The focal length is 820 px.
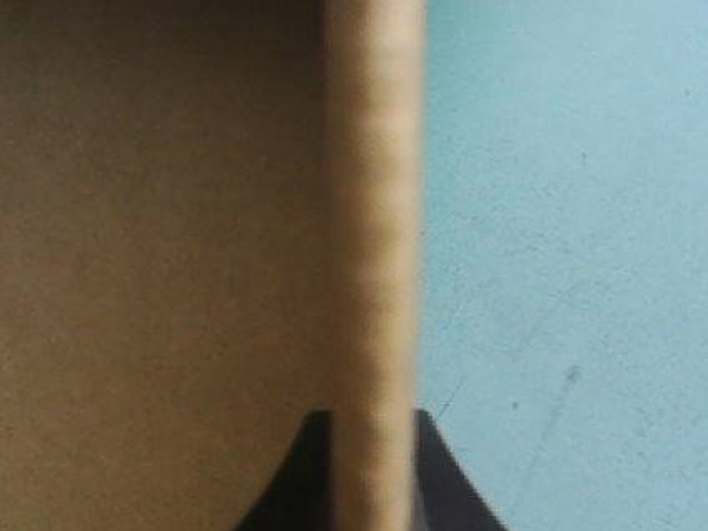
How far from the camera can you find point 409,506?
0.091 meters

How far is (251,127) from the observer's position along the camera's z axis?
16.1cm

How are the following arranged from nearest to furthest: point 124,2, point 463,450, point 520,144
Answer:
1. point 124,2
2. point 463,450
3. point 520,144

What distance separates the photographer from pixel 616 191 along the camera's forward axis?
515 millimetres

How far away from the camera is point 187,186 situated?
165 mm

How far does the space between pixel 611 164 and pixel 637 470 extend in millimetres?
193

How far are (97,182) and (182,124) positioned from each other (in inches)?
0.84

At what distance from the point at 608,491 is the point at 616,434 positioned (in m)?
0.031

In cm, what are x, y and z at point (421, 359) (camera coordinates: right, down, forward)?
(3.8, 5.3, 46.4)

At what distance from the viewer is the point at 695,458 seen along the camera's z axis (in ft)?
1.446

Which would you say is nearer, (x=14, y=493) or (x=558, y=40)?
(x=14, y=493)

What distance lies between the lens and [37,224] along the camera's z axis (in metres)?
0.170

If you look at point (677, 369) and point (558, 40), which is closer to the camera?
point (677, 369)

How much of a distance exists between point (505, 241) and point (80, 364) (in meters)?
0.359

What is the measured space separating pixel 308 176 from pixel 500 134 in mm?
394

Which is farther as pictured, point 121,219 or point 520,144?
point 520,144

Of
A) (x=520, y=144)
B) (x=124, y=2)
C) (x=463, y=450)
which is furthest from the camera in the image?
(x=520, y=144)

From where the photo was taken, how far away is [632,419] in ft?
1.476

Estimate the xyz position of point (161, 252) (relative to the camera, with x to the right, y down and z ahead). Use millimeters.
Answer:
(-39, -3, 167)

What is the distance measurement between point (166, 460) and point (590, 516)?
0.314 metres

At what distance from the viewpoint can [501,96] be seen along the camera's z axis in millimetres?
547

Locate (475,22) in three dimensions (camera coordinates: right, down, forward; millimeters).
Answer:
(85, -170, 575)

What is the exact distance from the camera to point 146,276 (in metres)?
0.168
